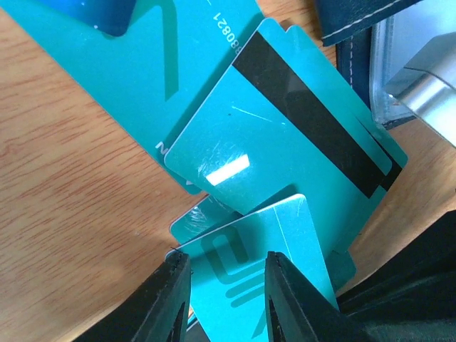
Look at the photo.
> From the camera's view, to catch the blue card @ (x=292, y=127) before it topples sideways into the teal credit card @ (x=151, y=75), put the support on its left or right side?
left
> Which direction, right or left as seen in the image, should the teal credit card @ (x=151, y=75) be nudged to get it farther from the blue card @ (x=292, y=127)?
left
